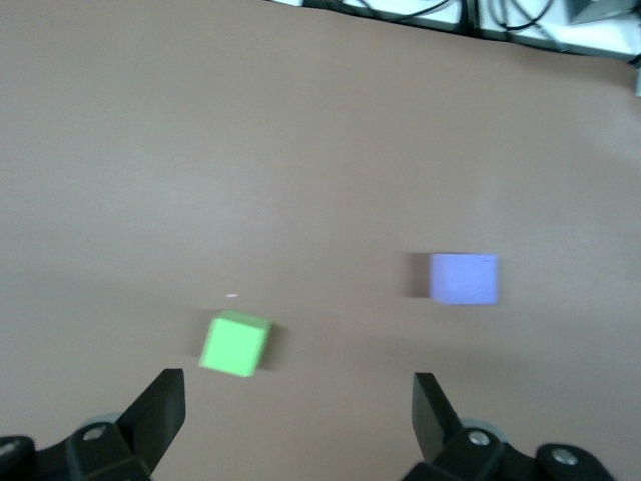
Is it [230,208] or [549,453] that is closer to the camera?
[549,453]

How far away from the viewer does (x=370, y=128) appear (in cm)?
52.2

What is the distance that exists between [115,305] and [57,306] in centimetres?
8.0

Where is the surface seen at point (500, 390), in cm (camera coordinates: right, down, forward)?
(23.8, 19.6, 51.9)

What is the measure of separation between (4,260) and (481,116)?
67.5cm

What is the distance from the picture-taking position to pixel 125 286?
522 mm

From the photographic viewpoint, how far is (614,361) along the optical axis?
518 millimetres

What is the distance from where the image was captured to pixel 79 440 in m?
0.103

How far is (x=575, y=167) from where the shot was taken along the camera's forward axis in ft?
1.710

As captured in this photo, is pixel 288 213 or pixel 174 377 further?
pixel 288 213

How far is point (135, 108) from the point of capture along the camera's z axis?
52.3 centimetres

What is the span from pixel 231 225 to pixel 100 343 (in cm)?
23.9

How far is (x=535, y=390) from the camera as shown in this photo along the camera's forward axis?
0.518 meters

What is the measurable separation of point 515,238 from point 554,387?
20.7cm

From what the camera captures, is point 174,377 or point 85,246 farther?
point 85,246

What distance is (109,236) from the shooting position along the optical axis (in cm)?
52.2

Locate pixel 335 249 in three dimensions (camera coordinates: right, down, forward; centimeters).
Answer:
(1.5, 0.6, 52.1)

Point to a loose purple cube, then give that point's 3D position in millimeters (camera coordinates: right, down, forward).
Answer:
[463,278], at (166, 39, 460)

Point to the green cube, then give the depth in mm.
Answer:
(235,344), 461 mm
